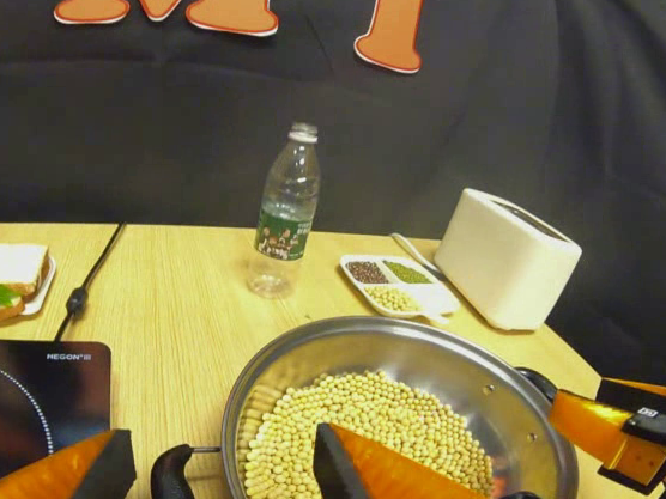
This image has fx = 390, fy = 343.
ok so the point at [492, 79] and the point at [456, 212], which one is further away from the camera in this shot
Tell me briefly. The point at [492, 79].
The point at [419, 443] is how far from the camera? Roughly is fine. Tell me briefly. About 0.28 metres.
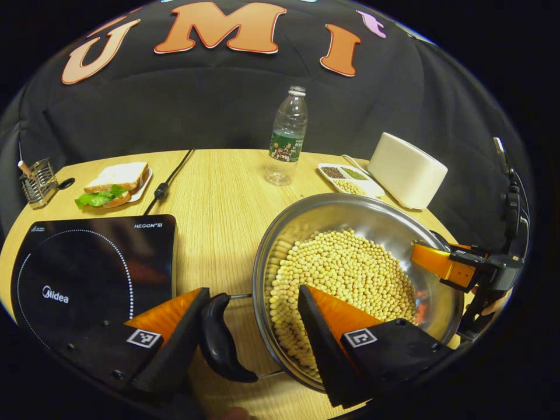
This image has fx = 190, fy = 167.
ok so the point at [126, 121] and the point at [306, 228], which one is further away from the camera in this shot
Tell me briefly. The point at [126, 121].
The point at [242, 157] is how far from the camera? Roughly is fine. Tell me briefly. About 0.49 metres.
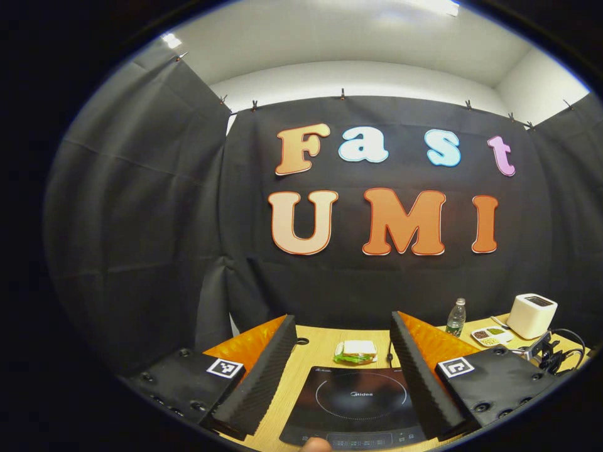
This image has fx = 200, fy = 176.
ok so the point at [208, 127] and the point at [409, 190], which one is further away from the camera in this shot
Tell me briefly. The point at [208, 127].
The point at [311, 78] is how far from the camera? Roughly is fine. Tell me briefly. About 0.98 metres.
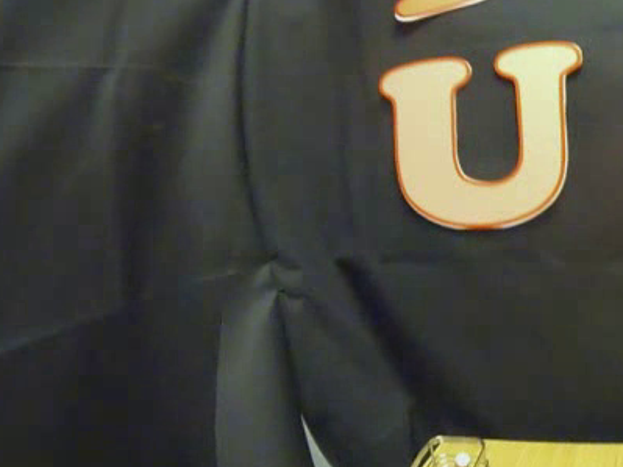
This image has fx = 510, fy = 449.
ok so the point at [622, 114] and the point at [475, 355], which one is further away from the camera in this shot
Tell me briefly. The point at [475, 355].
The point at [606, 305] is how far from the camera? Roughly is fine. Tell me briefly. About 0.61 metres.
